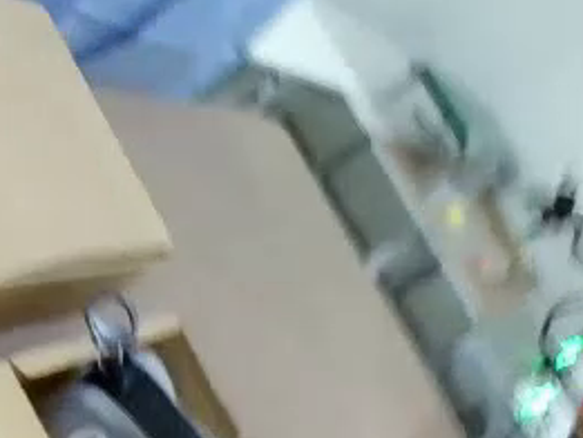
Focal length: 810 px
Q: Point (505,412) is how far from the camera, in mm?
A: 1939
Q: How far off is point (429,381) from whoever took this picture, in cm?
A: 115.4
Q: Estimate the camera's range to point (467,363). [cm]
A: 197.1
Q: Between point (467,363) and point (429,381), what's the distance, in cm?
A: 86.0
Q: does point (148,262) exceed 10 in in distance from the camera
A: yes
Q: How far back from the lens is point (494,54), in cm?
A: 349.8
